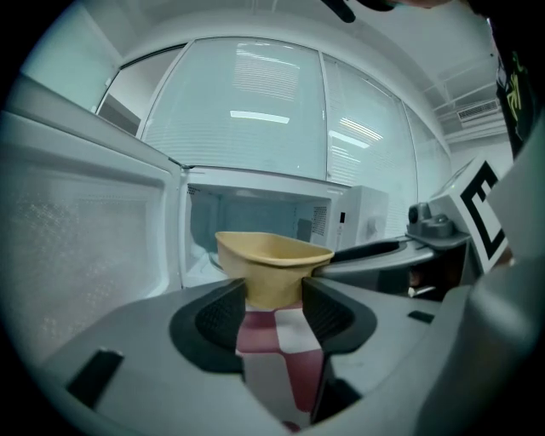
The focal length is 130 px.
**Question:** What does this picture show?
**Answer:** A wide-angle view of a gripper holding a yellow container in front of an open white microwave in a bright room.

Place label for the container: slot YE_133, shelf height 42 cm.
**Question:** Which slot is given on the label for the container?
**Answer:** The label gives slot YE_133.

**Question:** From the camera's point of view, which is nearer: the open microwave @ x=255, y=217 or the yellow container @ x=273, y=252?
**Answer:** the yellow container

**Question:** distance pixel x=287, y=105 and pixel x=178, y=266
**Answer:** about 857 millimetres

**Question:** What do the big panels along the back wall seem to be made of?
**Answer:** Glass, in thin frames

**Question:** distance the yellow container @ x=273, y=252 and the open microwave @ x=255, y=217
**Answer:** about 313 millimetres

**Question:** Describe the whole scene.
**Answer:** A gripper with black fingertips holds a yellow cup-like container in front of an open white appliance that looks like a microwave. Below the container is a red and white checked surface, and a black and white marker is on the right. Large glass panels behind reflect the ceiling lights.

